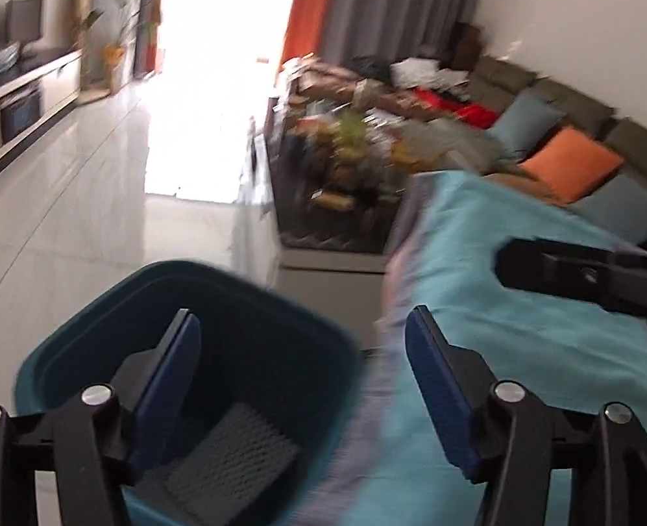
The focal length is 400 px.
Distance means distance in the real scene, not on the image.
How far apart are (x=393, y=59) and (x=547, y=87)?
5.999ft

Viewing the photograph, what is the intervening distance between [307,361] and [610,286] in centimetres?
24.1

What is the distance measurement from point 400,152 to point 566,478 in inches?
40.28

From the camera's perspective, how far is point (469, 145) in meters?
2.007

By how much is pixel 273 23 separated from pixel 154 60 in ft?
4.037

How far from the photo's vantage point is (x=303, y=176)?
111.2 centimetres

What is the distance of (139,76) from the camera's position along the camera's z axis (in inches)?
122.33

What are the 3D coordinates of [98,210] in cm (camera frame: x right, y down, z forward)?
(-90.3, -19.2, 141.9)

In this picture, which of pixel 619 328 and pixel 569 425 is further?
pixel 619 328

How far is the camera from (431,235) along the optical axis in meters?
0.364

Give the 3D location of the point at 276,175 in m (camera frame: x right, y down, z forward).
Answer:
(-0.131, -0.241, 1.086)

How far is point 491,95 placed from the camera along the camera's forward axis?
2.651 m

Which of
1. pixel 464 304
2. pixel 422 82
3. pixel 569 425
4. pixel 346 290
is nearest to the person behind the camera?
pixel 569 425

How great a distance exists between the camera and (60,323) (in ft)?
3.054

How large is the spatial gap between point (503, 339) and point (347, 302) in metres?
0.598

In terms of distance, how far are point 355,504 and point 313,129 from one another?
109.9cm

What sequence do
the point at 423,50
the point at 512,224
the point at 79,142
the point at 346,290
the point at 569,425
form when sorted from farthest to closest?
the point at 423,50
the point at 79,142
the point at 346,290
the point at 512,224
the point at 569,425

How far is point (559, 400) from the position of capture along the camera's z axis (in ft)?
0.673

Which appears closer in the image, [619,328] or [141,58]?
[619,328]

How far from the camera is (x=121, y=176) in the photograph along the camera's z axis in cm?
167.3

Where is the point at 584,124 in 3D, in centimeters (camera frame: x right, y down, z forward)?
(158.9, -76.8, 192.1)

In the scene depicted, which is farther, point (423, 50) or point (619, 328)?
point (423, 50)

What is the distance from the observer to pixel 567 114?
2.026 meters
